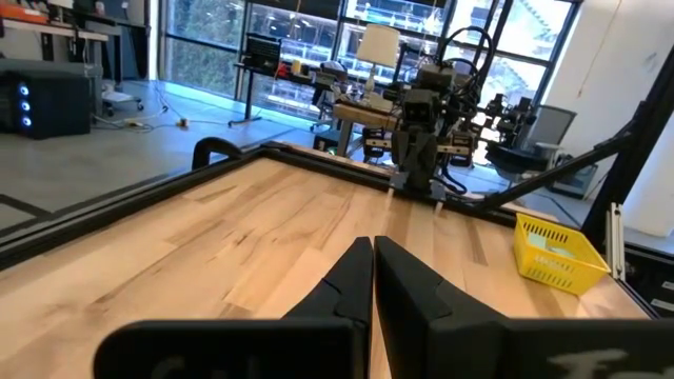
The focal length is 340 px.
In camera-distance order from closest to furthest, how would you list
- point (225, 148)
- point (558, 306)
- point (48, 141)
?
1. point (558, 306)
2. point (225, 148)
3. point (48, 141)

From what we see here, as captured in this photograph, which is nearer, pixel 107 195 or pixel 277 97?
pixel 107 195

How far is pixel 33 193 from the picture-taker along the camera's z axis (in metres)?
2.094

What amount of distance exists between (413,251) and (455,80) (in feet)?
1.073

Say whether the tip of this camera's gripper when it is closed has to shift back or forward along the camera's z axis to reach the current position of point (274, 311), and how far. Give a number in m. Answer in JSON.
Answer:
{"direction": "forward", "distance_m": 0.231}

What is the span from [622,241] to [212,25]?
17.387 ft

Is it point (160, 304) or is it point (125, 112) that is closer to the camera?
point (160, 304)

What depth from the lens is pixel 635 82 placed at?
11.624 feet

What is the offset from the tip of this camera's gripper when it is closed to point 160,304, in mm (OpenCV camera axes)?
(-178, 85, 206)

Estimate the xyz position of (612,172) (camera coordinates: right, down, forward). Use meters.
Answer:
(0.534, -0.041, 0.662)

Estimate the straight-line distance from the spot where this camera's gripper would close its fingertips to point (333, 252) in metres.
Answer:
0.367

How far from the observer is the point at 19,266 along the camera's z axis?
320 mm

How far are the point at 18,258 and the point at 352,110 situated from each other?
180.4 centimetres

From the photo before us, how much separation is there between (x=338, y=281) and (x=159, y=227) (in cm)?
42.9

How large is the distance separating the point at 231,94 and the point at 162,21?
4.579 ft

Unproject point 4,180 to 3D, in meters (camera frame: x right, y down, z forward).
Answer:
(-2.152, -0.081, 2.166)

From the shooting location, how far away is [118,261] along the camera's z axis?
357 millimetres

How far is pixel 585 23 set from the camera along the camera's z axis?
3562 mm

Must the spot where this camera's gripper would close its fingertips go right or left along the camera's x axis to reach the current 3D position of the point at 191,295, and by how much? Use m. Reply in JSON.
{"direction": "left", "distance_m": 0.158}

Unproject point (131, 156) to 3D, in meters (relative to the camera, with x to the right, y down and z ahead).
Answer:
(-1.831, -0.322, 2.962)

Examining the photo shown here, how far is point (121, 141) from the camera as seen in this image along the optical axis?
3235 millimetres

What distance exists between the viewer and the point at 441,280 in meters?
0.074

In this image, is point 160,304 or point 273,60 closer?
point 160,304

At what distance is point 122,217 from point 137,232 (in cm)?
4.1

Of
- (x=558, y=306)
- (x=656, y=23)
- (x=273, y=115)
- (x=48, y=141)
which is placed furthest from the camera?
(x=273, y=115)

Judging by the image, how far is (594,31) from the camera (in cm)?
355.4

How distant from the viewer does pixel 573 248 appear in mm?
581
